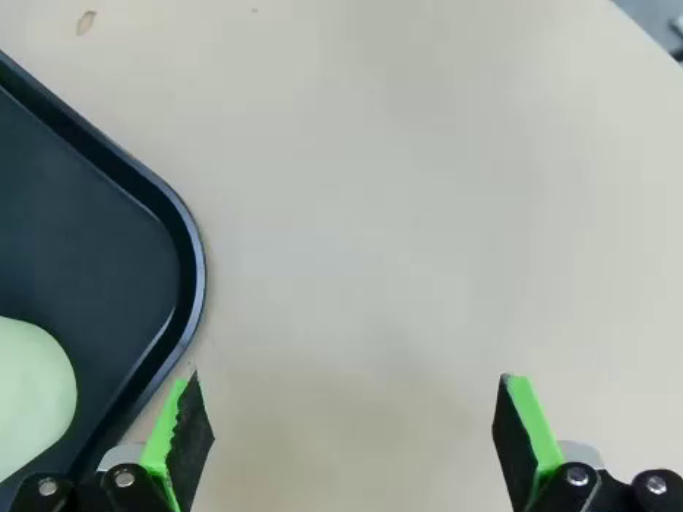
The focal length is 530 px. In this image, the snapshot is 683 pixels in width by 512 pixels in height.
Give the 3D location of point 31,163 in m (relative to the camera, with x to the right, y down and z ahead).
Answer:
(-0.160, -0.047, 0.239)

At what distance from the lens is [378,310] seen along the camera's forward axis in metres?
0.26

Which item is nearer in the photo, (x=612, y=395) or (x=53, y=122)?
(x=53, y=122)

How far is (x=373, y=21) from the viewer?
0.28 metres

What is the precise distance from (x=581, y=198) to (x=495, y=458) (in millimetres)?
151

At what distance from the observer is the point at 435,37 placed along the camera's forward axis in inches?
11.06

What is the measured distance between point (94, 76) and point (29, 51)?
48mm

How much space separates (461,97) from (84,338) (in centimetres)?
23.2

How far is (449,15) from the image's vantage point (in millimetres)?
284

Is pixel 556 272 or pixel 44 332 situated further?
pixel 556 272

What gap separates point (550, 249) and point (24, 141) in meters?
0.29

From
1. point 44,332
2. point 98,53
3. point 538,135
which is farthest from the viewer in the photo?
point 538,135

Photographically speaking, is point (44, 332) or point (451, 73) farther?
point (451, 73)

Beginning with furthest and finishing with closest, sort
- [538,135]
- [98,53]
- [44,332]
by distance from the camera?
[538,135] > [98,53] > [44,332]

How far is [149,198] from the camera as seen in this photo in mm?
242

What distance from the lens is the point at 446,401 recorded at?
25.4 cm

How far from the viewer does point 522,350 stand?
263mm

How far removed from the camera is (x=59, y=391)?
208 millimetres

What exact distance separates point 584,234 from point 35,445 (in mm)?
292

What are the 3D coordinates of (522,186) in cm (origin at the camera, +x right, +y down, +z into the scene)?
(9.8, -3.7, 27.5)

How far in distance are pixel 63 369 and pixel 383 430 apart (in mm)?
155

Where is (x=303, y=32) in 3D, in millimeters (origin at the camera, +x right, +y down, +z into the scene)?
(-21, -121, 271)

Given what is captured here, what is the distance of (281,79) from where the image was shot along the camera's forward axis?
0.872 ft
